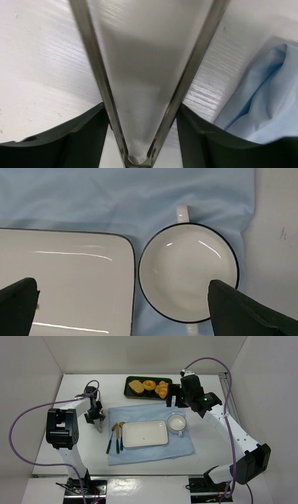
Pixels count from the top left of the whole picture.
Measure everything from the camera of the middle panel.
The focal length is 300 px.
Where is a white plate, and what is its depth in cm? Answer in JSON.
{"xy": [46, 291], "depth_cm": 39.0}
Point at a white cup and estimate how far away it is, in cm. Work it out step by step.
Pixel: (188, 270)
Edges: (154, 309), (219, 233)
Span in pixels = sqrt((219 - 154)^2 + (309 - 233)^2) = 100 px
Real span ≈ 10.7 cm
Distance from the camera = focal length * real span / span in pixels = 300 * 10.7 / 100 = 32.1 cm
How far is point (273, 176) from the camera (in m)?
0.344
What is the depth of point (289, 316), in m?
0.346
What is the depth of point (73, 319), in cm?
37.9
